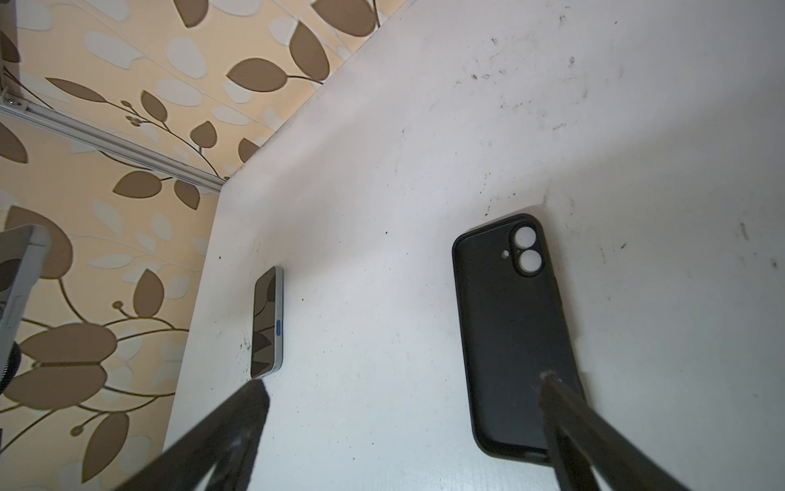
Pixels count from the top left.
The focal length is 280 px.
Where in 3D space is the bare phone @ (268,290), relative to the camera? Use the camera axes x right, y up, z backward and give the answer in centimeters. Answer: (-21.2, -7.6, -43.3)
